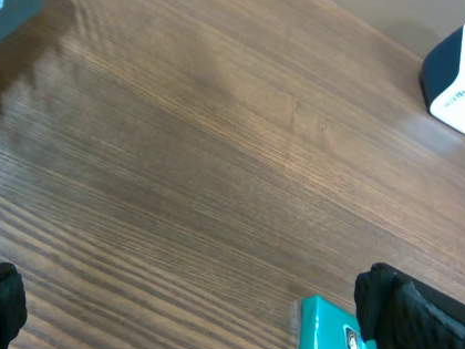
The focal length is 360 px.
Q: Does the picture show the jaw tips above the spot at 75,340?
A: Yes
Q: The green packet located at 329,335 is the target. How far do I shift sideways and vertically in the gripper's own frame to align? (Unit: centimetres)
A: Right by 8.0 centimetres; down by 11.7 centimetres
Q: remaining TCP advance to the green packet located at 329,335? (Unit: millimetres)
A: 73 millimetres
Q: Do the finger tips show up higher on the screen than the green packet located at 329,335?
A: Yes
